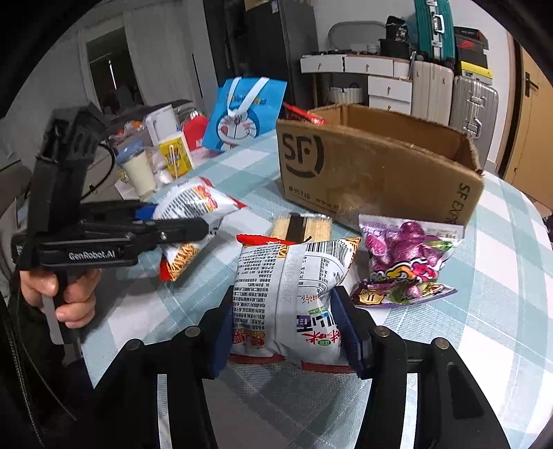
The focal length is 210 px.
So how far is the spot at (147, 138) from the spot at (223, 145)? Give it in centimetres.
~63.6 cm
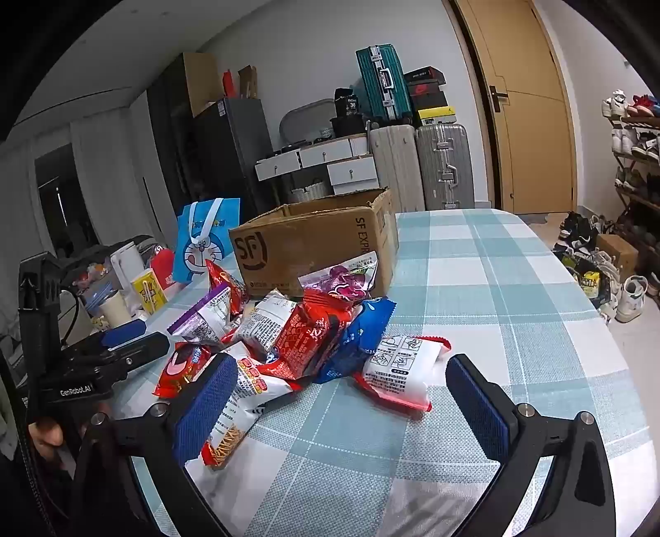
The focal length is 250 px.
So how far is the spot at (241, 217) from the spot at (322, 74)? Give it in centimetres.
~155.3 cm
